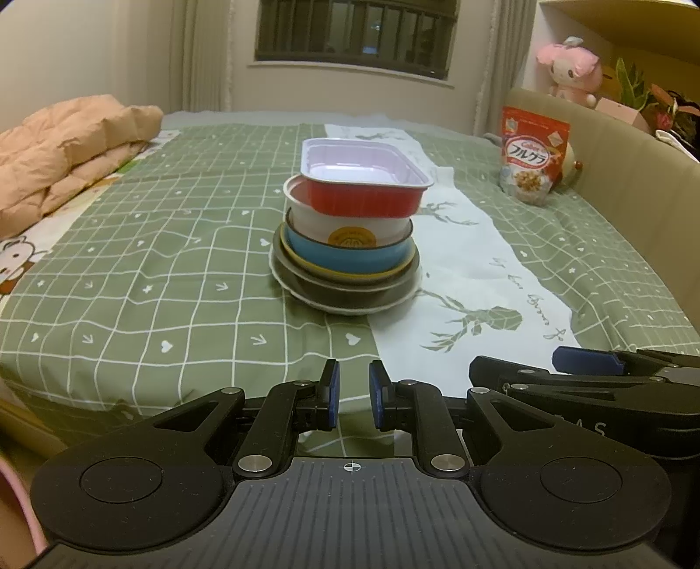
Q1. Depth reading at the green checked cover at (131, 272)?
A1. Around 36.5 cm.

Q2. For the spot at (339, 10) and the spot at (198, 228), whose distance to the camera is larger?
A2. The spot at (339, 10).

Q3. Tell me the distance between the camera and the spot at (260, 15).
A3. Around 162.0 cm.

Q4. Locate the blue bowl with one point.
A4. (350, 258)

Q5. Point to a gold label, then give the depth in centimetres.
A5. (352, 232), 30.4 cm

